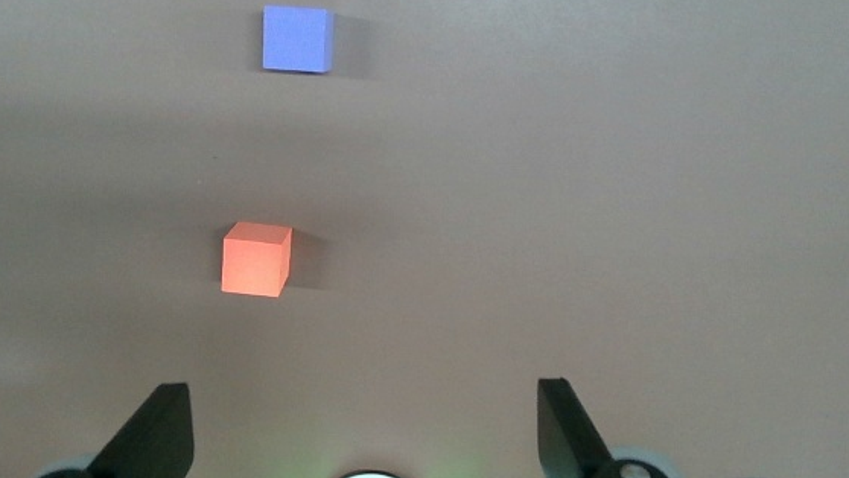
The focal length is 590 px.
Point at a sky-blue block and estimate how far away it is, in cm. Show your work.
Location: (297, 32)
Opposite edges: (264, 38), (332, 40)
Apparent size = √((332 - 264)² + (40 - 38)²) = 68 px
Physical size ≈ 6.6 cm
Distance from the camera = focal length · physical size / apparent size = 590 · 6.6 / 68 = 57.3 cm
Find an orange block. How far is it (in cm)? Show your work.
Location: (256, 248)
Opposite edges: (252, 295), (259, 223)
Apparent size = √((259 - 252)² + (295 - 223)²) = 72 px
Physical size ≈ 7.9 cm
Distance from the camera = focal length · physical size / apparent size = 590 · 7.9 / 72 = 64.7 cm
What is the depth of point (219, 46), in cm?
62.9
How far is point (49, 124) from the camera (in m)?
0.653
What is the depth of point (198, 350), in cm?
71.3
